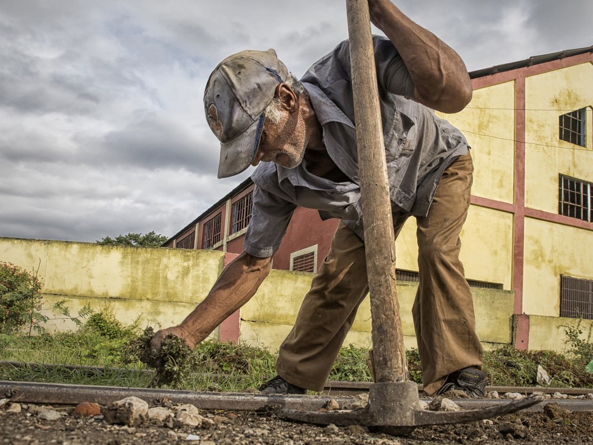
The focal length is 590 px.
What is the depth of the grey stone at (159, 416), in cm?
194.1
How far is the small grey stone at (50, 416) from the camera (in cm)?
184.0
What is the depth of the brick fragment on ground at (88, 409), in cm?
193.2
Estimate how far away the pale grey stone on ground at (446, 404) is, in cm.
229.1
